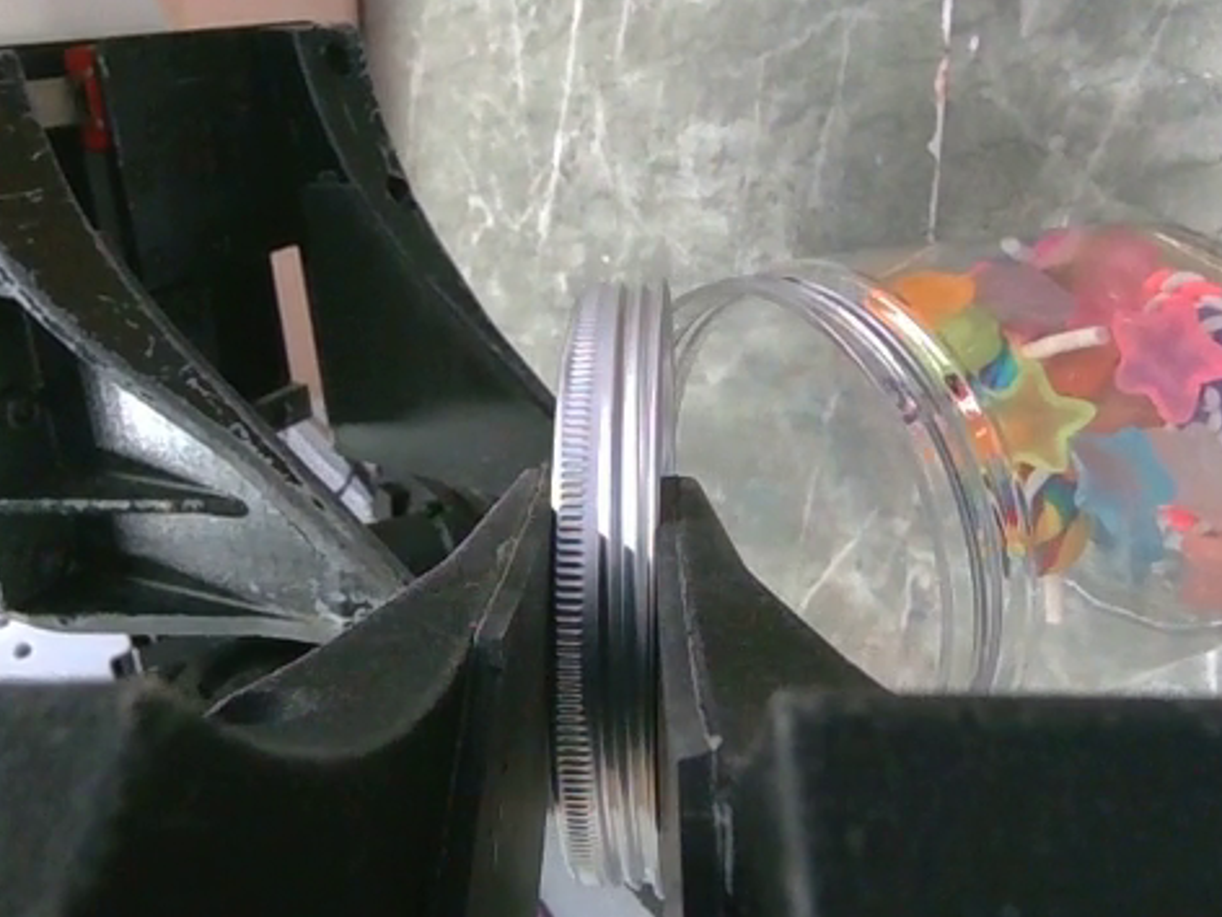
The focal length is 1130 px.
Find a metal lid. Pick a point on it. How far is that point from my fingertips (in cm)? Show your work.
Where the fingertips would meet: at (611, 496), depth: about 14.9 cm
Metal lid: at (614, 379), depth: about 14.2 cm
Ahead = object depth - fingertip depth = 14.2 - 14.9 = -0.7 cm
Right of the fingertips: about 0.1 cm
Down from the fingertips: about -1.6 cm
Total distance = sqrt(ahead^2 + right^2 + down^2) = sqrt((-0.7)^2 + 0.1^2 + (-1.6)^2) = 1.7 cm
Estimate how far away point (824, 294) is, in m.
0.180
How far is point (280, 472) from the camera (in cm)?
16.7
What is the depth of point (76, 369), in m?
0.176
